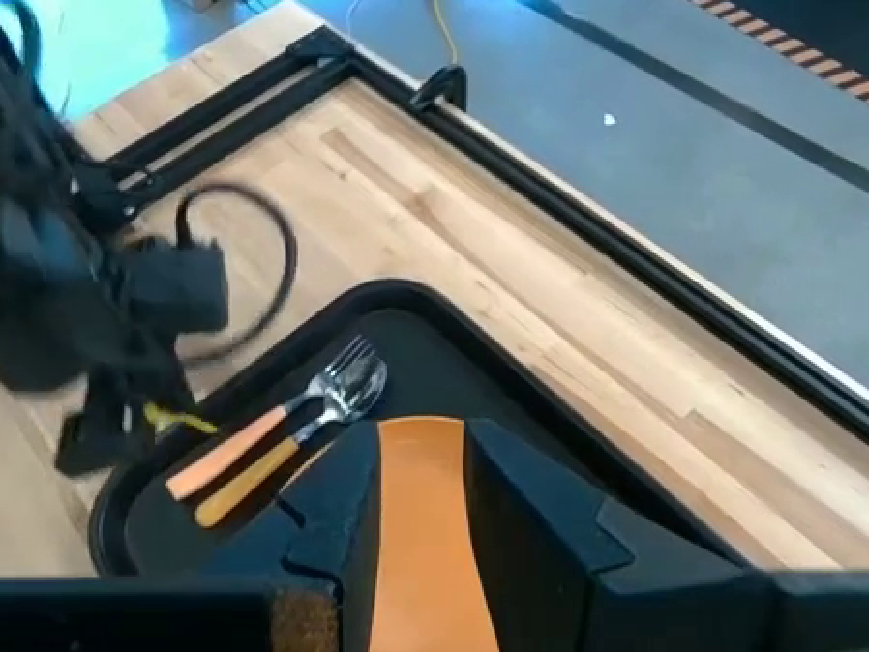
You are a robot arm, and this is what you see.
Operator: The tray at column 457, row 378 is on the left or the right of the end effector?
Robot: right
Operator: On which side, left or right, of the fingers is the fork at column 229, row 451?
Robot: left
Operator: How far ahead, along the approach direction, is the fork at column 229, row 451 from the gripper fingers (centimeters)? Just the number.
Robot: 35.2
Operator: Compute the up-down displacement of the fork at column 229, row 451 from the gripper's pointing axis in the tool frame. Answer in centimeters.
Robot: 21.2 down
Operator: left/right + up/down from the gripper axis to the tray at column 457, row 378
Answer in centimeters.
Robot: 6.6 right, 16.7 down
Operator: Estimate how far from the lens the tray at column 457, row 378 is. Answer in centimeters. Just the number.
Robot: 54.3
